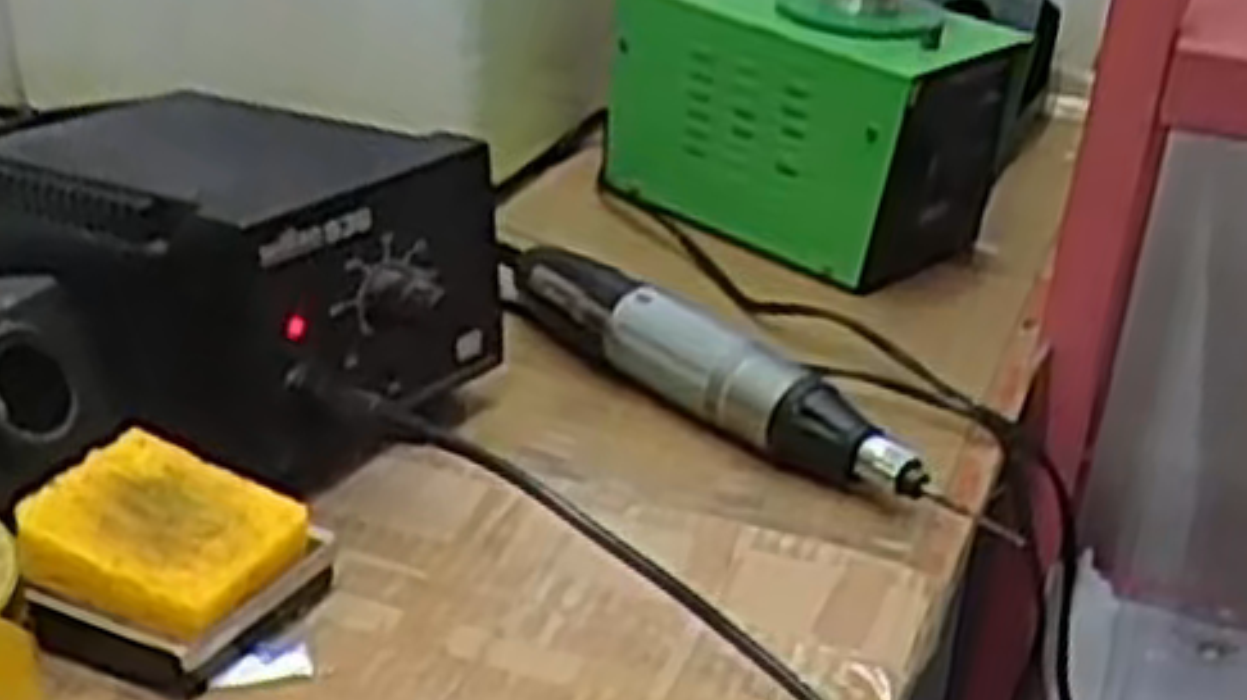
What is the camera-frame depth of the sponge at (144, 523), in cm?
48.3
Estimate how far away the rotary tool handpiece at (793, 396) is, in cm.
61.8
